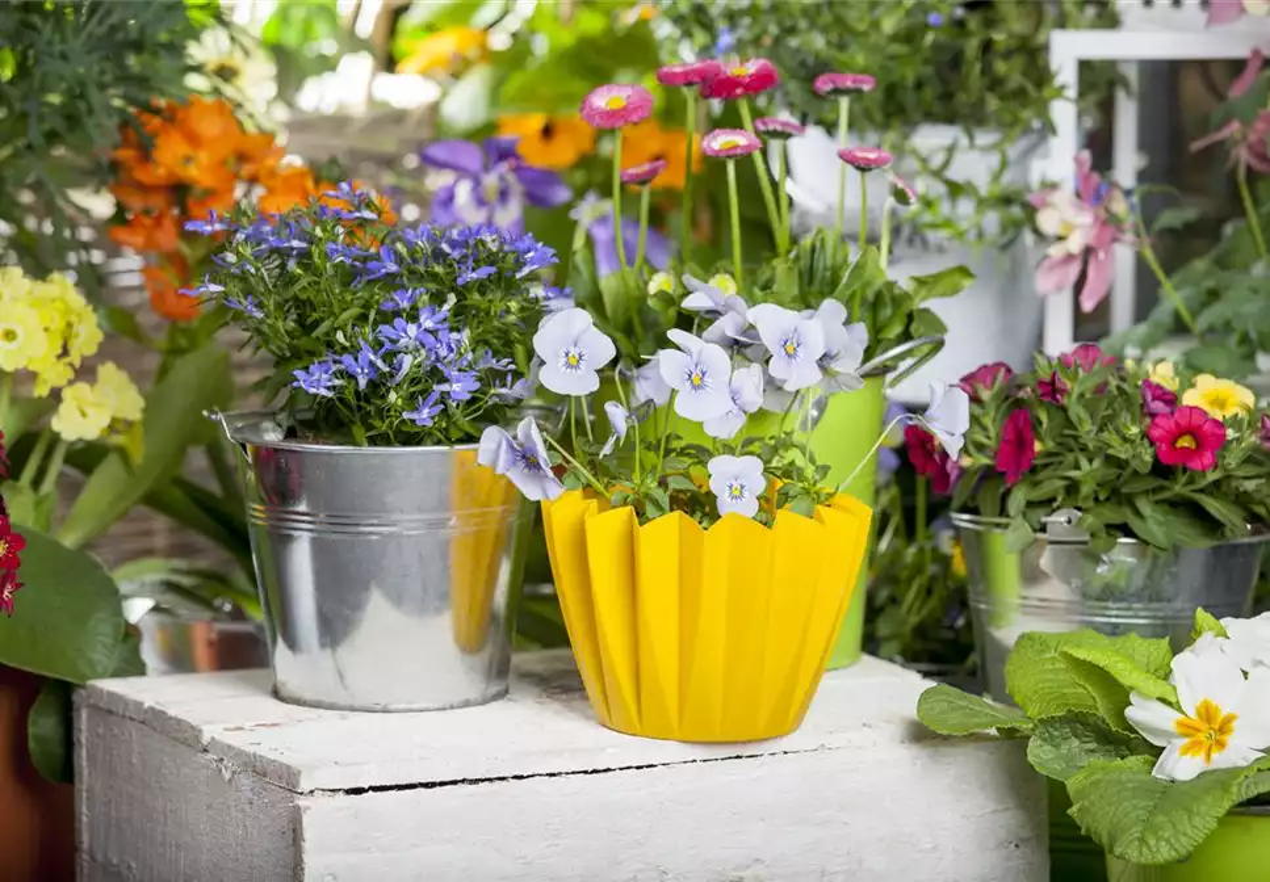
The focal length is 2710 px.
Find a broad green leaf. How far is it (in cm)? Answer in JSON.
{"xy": [160, 444], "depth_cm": 143.7}
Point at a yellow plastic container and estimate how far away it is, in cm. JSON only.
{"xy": [703, 614], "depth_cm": 111.8}
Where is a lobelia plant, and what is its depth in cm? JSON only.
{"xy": [381, 316], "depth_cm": 118.1}
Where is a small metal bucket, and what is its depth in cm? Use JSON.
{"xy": [381, 570], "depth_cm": 116.5}
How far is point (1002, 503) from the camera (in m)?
1.325
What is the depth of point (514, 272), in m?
1.194
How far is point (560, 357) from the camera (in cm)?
111.9
